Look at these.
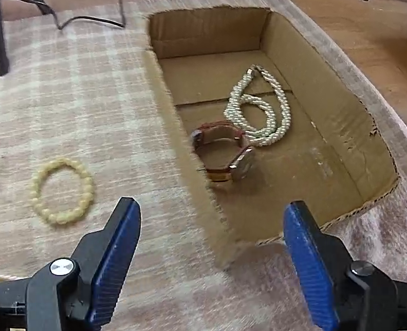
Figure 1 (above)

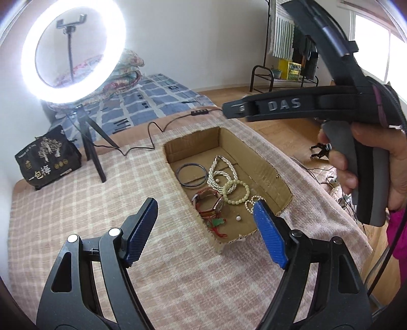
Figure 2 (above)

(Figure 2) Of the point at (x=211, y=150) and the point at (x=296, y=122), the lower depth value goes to the point at (x=211, y=150).
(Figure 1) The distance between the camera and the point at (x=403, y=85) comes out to 101 centimeters.
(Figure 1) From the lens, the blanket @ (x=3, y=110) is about 28 centimeters away.
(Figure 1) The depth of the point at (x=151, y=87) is 32 centimeters.
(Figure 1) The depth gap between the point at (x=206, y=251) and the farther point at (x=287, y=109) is 8 centimeters.
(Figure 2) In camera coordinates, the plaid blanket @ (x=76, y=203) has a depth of 28 centimeters.
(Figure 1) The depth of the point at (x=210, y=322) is 21 centimeters.
